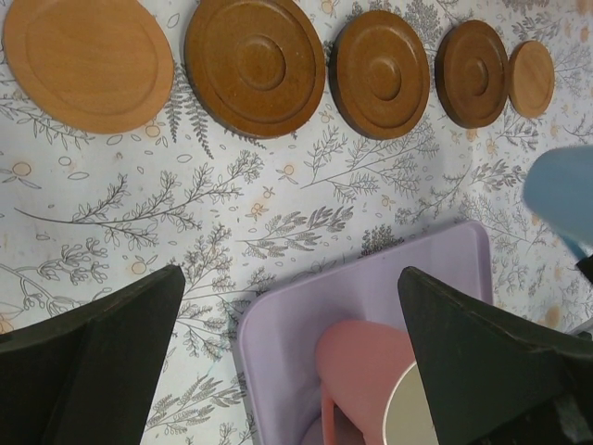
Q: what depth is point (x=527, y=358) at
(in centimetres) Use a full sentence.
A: The camera is separated from point (x=527, y=358) by 6.8 centimetres.
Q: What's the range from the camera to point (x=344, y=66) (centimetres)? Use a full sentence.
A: From the lens, point (x=344, y=66) is about 29.6 centimetres away.
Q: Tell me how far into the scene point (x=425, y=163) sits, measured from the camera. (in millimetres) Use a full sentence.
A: The range from the camera to point (x=425, y=163) is 367 millimetres.
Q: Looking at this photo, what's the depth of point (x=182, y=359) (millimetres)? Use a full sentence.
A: Measured from the camera, point (x=182, y=359) is 265 millimetres away.
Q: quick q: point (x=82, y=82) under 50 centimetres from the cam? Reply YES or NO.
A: YES
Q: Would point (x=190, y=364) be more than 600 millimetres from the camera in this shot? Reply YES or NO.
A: NO
